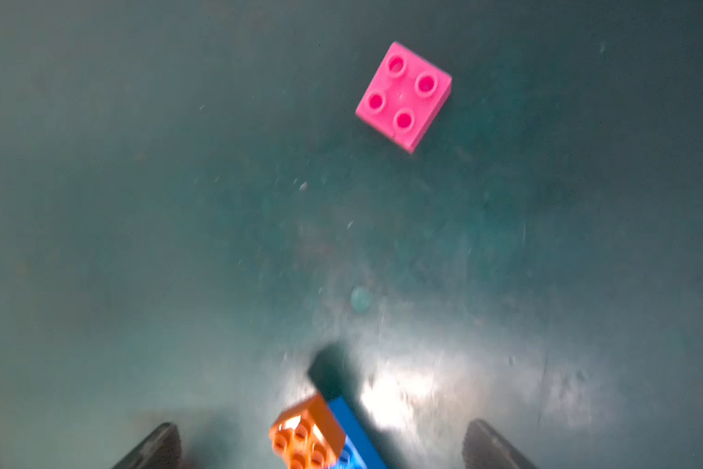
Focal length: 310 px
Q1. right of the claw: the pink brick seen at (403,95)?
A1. Yep

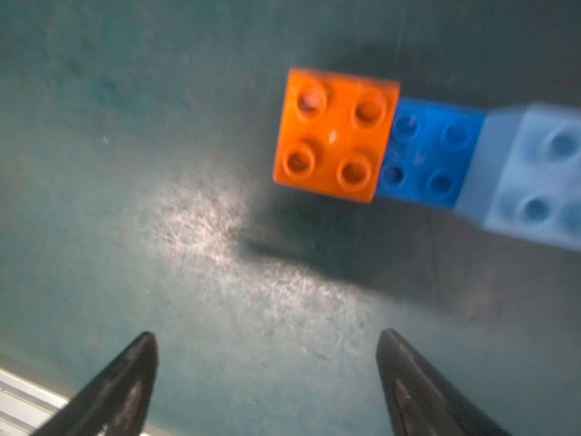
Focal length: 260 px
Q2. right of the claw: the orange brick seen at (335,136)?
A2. Yep

